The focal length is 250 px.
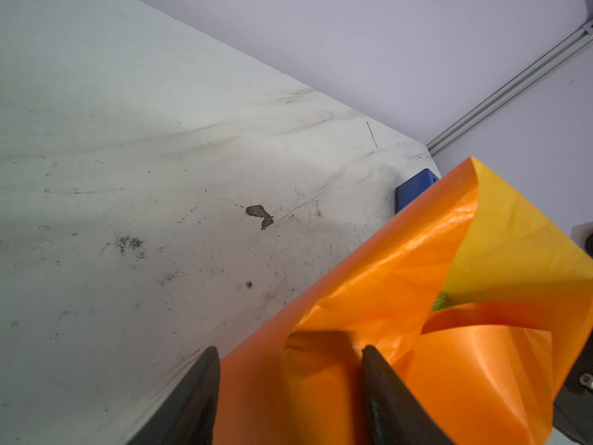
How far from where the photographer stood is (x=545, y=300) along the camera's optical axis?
11.2 cm

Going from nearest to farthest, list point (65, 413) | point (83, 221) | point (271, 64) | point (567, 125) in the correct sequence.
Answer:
1. point (65, 413)
2. point (83, 221)
3. point (271, 64)
4. point (567, 125)

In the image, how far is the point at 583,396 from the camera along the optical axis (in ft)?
0.433

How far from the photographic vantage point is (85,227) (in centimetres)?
17.5

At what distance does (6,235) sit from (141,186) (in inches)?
3.31

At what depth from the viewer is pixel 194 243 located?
21.5 centimetres

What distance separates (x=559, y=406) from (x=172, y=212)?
0.277m

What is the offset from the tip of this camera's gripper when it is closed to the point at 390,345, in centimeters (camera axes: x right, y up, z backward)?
(3.9, 0.4, -0.5)

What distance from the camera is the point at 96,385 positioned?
0.145 metres

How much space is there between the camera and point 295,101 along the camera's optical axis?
409 millimetres

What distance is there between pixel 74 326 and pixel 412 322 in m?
0.191

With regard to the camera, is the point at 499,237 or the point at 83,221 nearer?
the point at 499,237

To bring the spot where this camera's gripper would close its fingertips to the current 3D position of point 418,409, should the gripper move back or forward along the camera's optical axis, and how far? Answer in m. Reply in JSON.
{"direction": "back", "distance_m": 0.030}

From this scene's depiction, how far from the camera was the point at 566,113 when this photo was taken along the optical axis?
561 mm

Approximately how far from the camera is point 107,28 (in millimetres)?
259

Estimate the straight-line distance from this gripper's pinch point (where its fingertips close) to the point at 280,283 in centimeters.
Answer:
15.1

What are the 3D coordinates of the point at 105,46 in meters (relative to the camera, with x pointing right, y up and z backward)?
(-0.195, 0.168, -0.249)

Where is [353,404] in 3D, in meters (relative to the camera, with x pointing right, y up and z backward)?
(0.019, -0.056, -0.083)

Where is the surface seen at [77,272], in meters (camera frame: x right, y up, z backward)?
(-0.145, -0.031, -0.162)

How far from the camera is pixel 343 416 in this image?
78mm

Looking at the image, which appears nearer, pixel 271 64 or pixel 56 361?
pixel 56 361

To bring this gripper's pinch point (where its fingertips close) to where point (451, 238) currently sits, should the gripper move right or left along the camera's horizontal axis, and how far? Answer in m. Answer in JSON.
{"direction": "right", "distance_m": 0.055}

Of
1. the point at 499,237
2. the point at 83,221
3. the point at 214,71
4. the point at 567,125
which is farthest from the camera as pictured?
the point at 567,125

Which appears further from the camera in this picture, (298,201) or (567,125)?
(567,125)

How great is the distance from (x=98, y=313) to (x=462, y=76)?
747mm

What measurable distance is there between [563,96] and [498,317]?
0.741 metres

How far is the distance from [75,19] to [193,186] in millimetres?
198
